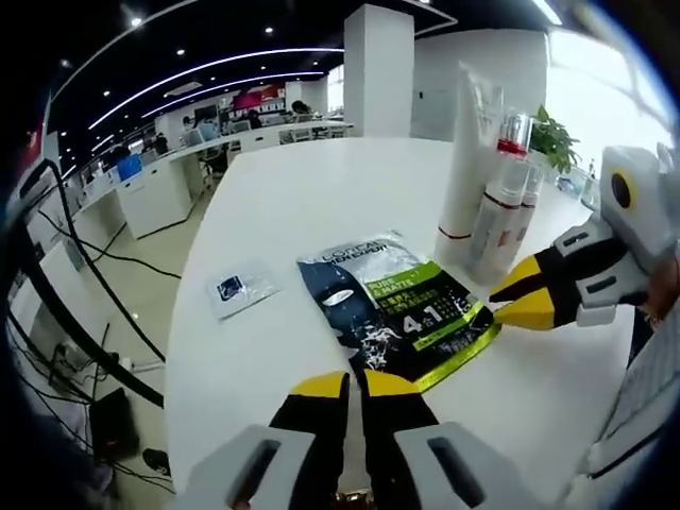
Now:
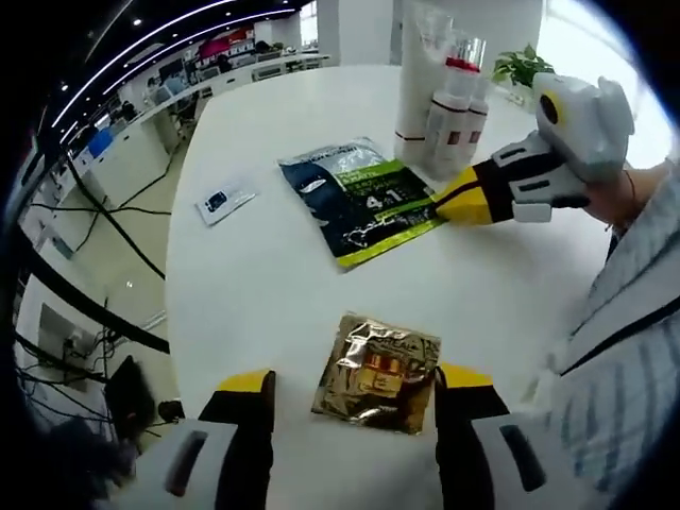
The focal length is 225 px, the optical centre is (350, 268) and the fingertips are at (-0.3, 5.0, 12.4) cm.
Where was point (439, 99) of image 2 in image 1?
[492, 192]
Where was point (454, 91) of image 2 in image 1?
[508, 184]
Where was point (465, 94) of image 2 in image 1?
[519, 186]
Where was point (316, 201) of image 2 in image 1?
[341, 320]
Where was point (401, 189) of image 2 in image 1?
[440, 304]
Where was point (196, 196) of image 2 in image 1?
[208, 274]
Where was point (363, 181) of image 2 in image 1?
[397, 293]
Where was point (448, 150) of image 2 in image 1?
[497, 252]
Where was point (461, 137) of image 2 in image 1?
[510, 236]
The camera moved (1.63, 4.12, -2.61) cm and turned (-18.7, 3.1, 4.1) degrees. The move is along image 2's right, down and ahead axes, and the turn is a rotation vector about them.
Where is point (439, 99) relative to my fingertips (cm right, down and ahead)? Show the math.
Same point in image 1: (492, 192)
Lens distortion: noticeable, but triangulation still works here
With the camera's turn undone = (492, 192) rotated by (18.7, -3.1, -4.1) degrees = (492, 89)
Shift in x = 492 - 439 = 53 px
Pixels from centre = 492 - 350 = 142 px
Depth = (focal length * move right - pixels from centre * move ahead) / shift = (225 * 1.63 - 142 * (-2.61)) / 53 = (366.75 - (-370.62)) / 53 = 737.37 / 53 = 13.9 cm
Right of the camera ~ 7.5 cm
Down from the camera ~ -14.4 cm
From the fingertips = (right, down, depth) - fingertips = (7.5, -14.4, 13.9) - (-0.3, 5.0, 12.4) = (7.8, -19.4, 1.5) cm
Between the fingers? no
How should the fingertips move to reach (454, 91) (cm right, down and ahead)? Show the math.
Same point in image 1: (508, 184)
Lens distortion: noticeable, but triangulation still works here
With the camera's turn undone = (508, 184) rotated by (18.7, -3.1, -4.1) degrees = (511, 77)
Shift in x = 511 - 454 = 57 px
Pixels from centre = 511 - 350 = 161 px
Depth = (focal length * move right - pixels from centre * move ahead) / shift = (225 * 1.63 - 161 * (-2.61)) / 57 = (366.75 - (-420.21)) / 57 = 786.96 / 57 = 13.8 cm
Right of the camera ~ 9.3 cm
Down from the camera ~ -15.9 cm
From the fingertips = (right, down, depth) - fingertips = (9.3, -15.9, 13.8) - (-0.3, 5.0, 12.4) = (9.6, -20.9, 1.4) cm
Between the fingers? no
